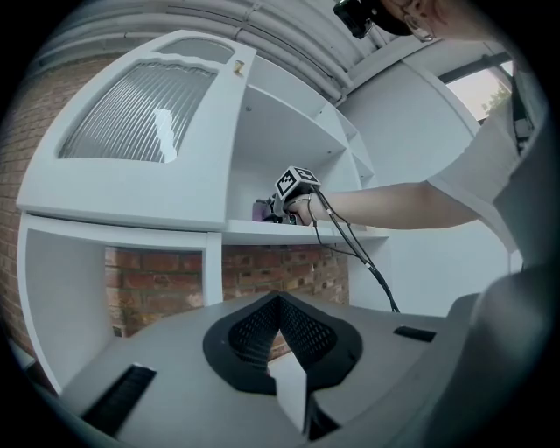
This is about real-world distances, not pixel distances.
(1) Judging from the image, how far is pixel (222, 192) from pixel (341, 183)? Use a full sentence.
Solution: As the crow flies, pixel (222, 192) to pixel (341, 183) is 44.3 cm.
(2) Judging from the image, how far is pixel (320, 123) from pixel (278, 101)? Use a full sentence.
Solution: As the crow flies, pixel (320, 123) to pixel (278, 101) is 38.6 cm.
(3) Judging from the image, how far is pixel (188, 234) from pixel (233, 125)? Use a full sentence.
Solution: As the crow flies, pixel (188, 234) to pixel (233, 125) is 15.1 cm.
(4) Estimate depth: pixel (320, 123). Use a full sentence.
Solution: The camera sees pixel (320, 123) at a depth of 53.1 cm.
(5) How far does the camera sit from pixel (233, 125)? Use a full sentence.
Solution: Pixel (233, 125) sits 15.0 cm from the camera.
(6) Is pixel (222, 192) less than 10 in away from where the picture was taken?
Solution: Yes
